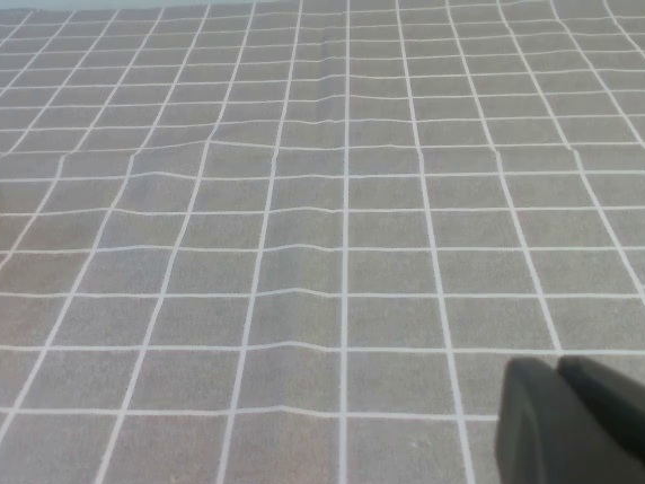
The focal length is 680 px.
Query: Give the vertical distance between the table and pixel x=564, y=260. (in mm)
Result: 0 millimetres
